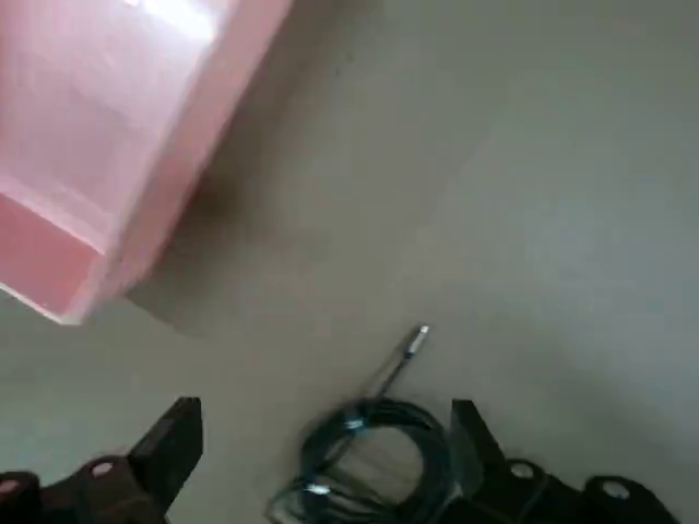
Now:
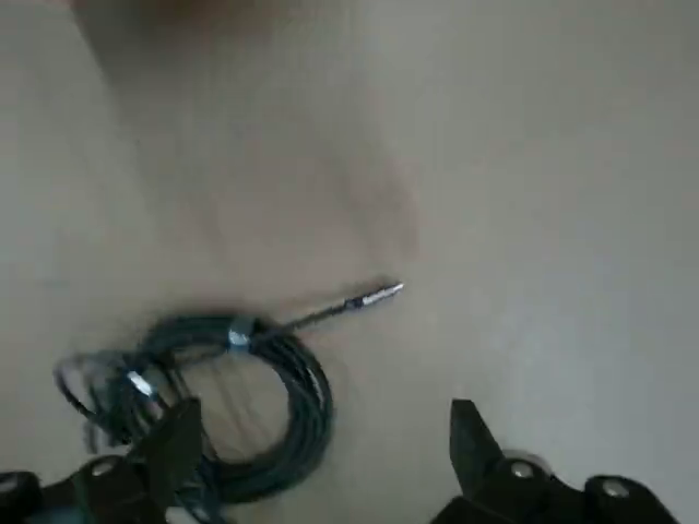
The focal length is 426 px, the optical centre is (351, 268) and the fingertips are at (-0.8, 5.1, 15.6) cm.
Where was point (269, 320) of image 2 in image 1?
[365, 399]
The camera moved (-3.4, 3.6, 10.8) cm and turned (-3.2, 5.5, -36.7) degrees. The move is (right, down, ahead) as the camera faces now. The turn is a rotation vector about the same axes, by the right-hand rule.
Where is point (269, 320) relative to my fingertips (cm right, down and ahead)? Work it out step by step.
In image 1: (365, 399)
Lens distortion: small
Corrected for the turn = (365, 399) rotated by (3.2, -5.5, 36.7) degrees = (253, 346)
Shift in y = 346 - 320 = 26 px
Pixels from centre = 346 - 268 = 78 px
Depth = (focal length * move down - pixels from centre * move ahead) / shift = (426 * 3.6 - 78 * 10.8) / 26 = (1533.6 - 842.4) / 26 = 691.2 / 26 = 26.6 cm
Right of the camera = (x - centre x) * depth / focal length = (269 - 351) * 26.6 / 426 = -5.1 cm
Down from the camera = (y - centre y) * depth / focal length = (320 - 268) * 26.6 / 426 = 3.2 cm
Offset = (right, down, depth) - fingertips = (-5.1, 3.2, 26.6) - (-0.8, 5.1, 15.6) = (-4.3, -1.9, 11.0) cm
Would the fingertips close on that exact spot? no
